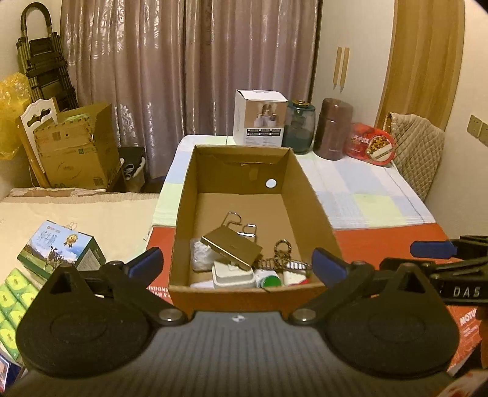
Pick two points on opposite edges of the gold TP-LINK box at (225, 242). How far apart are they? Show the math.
Actual size ≈ 8.8 cm
Opposite edges: (208, 232), (256, 260)
Size in pixels = √((256 − 208)² + (260 − 232)²) = 56 px
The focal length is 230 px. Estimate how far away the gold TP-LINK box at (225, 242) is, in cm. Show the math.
Depth = focal length × actual size / size in pixels = 230 × 8.8 / 56 = 36.1 cm
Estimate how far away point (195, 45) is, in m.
1.186
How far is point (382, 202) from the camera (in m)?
0.558
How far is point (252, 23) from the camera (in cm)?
117.3
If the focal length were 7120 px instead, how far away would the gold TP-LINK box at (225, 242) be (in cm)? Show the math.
Depth = focal length × actual size / size in pixels = 7120 × 8.8 / 56 = 1118.9 cm
